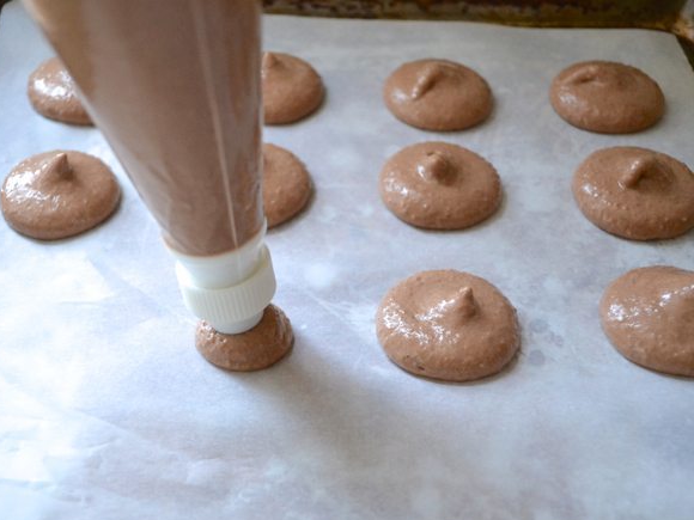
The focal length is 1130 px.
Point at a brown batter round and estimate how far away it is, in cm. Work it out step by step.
Pixel: (448, 326)
Edge pixels: (377, 316), (518, 337)
Span in the image = √((518 − 377)² + (337 − 316)²) = 143 px
Real span ≈ 3.8 cm
Distance = focal length × real span / span in the image = 1130 × 3.8 / 143 = 30.0 cm
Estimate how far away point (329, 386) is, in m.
0.298
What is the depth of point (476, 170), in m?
0.337
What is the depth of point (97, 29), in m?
0.200
